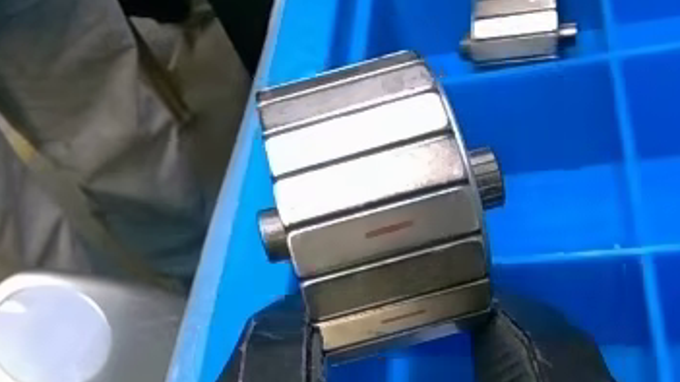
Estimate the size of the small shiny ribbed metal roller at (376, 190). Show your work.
Physical size ~ 3.8 cm
Edges: (343, 68), (418, 341)
Size in the image = sqrt((418 - 343)**2 + (341 - 68)**2) = 283 px
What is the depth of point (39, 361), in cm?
35.2
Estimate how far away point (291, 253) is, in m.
0.09
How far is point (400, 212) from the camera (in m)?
0.09
